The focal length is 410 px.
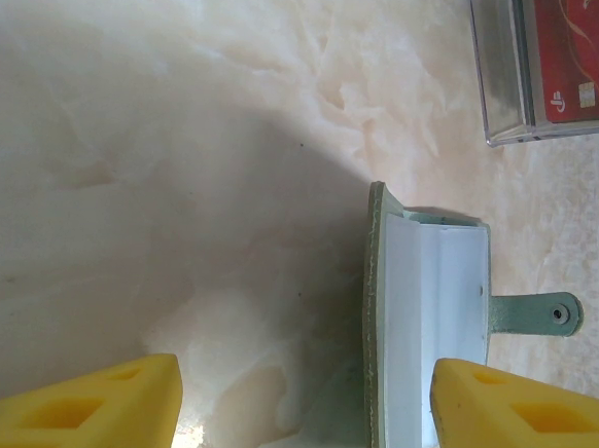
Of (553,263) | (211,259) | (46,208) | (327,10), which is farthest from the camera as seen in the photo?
(553,263)

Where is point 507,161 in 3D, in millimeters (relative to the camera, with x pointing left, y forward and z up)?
(-133, 257, 40)

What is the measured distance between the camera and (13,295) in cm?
7.8

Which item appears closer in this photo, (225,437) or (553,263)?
(225,437)

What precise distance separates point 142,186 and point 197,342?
1.65 inches

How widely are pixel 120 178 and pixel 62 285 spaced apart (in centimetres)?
2.6

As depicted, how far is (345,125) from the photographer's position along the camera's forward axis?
146mm

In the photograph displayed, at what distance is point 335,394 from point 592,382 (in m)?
0.413

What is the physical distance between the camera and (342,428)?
0.143 m

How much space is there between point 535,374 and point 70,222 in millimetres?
319

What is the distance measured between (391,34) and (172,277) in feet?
0.439

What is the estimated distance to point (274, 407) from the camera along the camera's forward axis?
122 mm

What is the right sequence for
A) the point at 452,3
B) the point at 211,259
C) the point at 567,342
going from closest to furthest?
the point at 211,259 < the point at 452,3 < the point at 567,342

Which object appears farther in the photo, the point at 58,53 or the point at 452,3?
the point at 452,3

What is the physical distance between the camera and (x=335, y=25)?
0.471ft

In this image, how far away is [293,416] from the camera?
0.127 meters

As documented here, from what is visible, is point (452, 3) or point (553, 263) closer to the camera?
point (452, 3)

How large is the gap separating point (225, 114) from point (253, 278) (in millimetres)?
47

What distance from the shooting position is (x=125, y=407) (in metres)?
0.067

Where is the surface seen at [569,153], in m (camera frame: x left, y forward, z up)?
(-0.245, 0.362, 0.064)

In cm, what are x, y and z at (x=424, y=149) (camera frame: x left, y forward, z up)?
(-5.7, 18.5, 3.4)

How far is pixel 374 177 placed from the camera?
158 mm

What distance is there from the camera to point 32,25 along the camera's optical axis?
0.266ft
